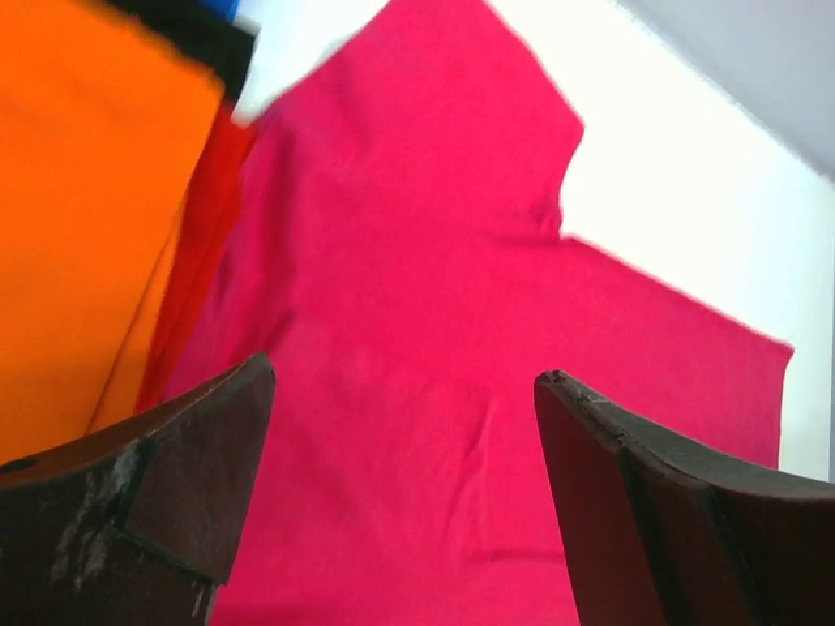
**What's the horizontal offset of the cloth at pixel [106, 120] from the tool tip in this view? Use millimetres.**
91 to the left

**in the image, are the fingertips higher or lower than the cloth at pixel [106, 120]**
lower

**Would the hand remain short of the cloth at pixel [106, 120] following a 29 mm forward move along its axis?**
yes

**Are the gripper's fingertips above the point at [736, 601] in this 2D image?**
yes

